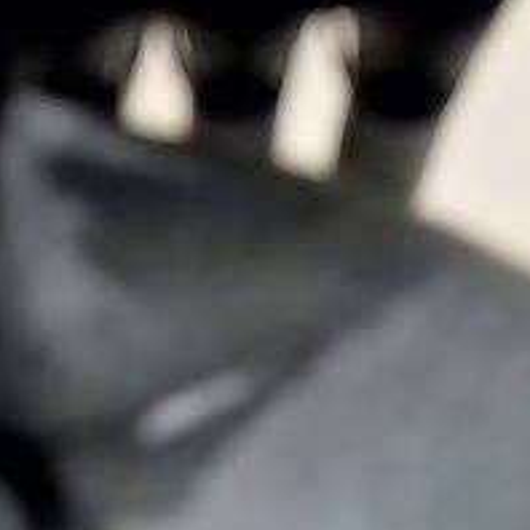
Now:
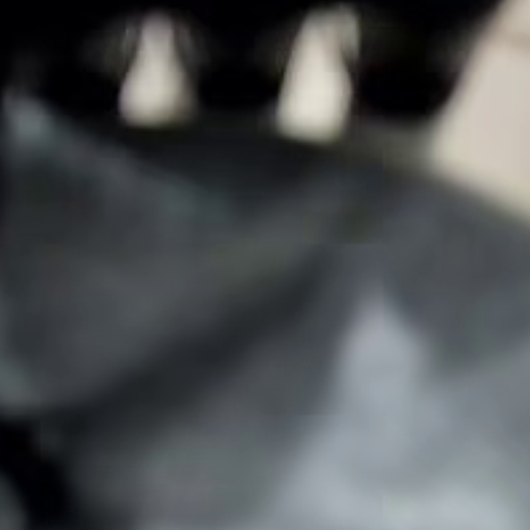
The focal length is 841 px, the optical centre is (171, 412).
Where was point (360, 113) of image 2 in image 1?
on the gripper
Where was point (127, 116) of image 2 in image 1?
on the gripper
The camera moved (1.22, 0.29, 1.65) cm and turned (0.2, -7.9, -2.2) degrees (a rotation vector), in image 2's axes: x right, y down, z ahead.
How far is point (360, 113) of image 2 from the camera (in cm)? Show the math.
In image 1: it moves with the camera, so can't triangulate
Estimated depth: about 10.1 cm
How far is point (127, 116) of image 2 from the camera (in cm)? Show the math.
In image 1: it moves with the camera, so can't triangulate
Estimated depth: about 9.8 cm
